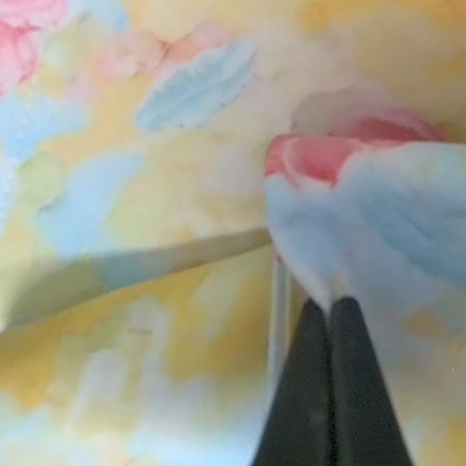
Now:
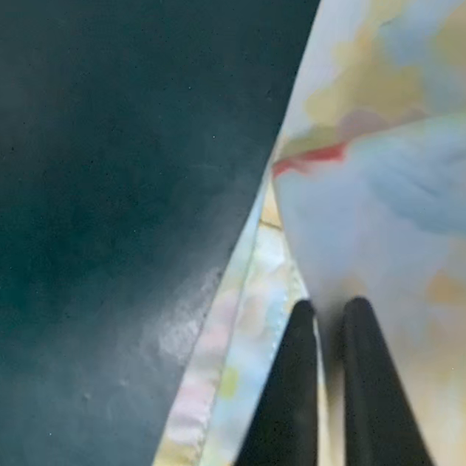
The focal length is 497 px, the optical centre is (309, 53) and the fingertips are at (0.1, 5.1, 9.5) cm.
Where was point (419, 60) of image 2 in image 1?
[94, 246]
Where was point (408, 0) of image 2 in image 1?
[68, 176]
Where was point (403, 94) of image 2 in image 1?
[78, 291]
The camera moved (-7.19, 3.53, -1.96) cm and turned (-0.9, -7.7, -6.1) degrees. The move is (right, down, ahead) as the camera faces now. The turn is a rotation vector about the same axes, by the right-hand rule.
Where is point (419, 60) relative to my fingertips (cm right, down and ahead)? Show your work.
Match in image 1: (94, 246)
Lens distortion: small
Corrected for the turn = (94, 246) rotated by (0.9, 7.7, 6.1) degrees = (153, 209)
Shift in x = 153 - 419 = -266 px
Pixels from centre = 153 - 309 = -156 px
Depth = (focal length * move right - pixels from centre * move ahead) / shift = (497 * (-7.19) - (-156) * (-1.96)) / (-266) = (-3573.43 - 305.76) / (-266) = -3879.19 / (-266) = 14.6 cm
Right of the camera = (x - centre x) * depth / focal length = (419 - 309) * 14.6 / 497 = 3.2 cm
Down from the camera = (y - centre y) * depth / focal length = (60 - 53) * 14.6 / 497 = 0.2 cm
Offset = (right, down, depth) - fingertips = (3.2, 0.2, 14.6) - (0.1, 5.1, 9.5) = (3.1, -4.9, 5.1) cm
Between the fingers? no
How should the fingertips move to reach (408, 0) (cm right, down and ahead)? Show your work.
Match in image 1: (68, 176)
Lens distortion: small
Corrected for the turn = (68, 176) rotated by (0.9, 7.7, 6.1) degrees = (136, 140)
Shift in x = 136 - 408 = -272 px
Pixels from centre = 136 - 309 = -173 px
Depth = (focal length * move right - pixels from centre * move ahead) / shift = (497 * (-7.19) - (-173) * (-1.96)) / (-272) = (-3573.43 - 339.08) / (-272) = -3912.51 / (-272) = 14.4 cm
Right of the camera = (x - centre x) * depth / focal length = (408 - 309) * 14.4 / 497 = 2.9 cm
Down from the camera = (y - centre y) * depth / focal length = (0 - 53) * 14.4 / 497 = -1.5 cm
Offset = (right, down, depth) - fingertips = (2.9, -1.5, 14.4) - (0.1, 5.1, 9.5) = (2.8, -6.6, 4.9) cm
Between the fingers? no
